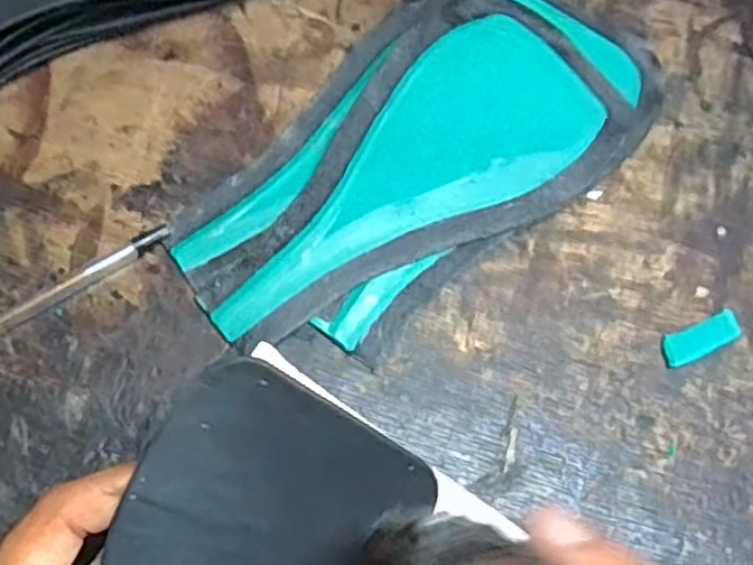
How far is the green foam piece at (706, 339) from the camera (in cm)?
32.1
